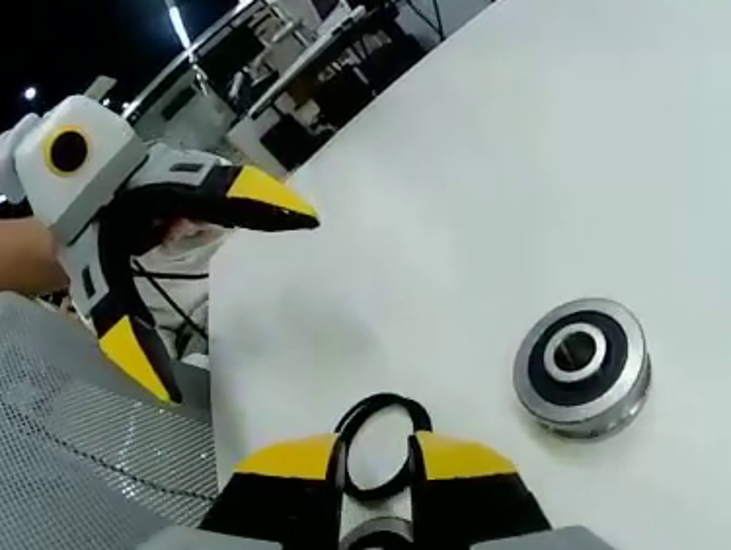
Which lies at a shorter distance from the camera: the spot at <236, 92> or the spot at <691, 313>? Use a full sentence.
Between the spot at <236, 92> and the spot at <691, 313>, the one more in the foreground is the spot at <691, 313>.
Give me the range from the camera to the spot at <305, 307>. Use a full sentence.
In camera coordinates, the spot at <305, 307> has a depth of 0.274 m.
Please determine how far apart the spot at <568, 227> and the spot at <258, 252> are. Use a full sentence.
Taking depth into account, the spot at <568, 227> and the spot at <258, 252> are 0.327 m apart.
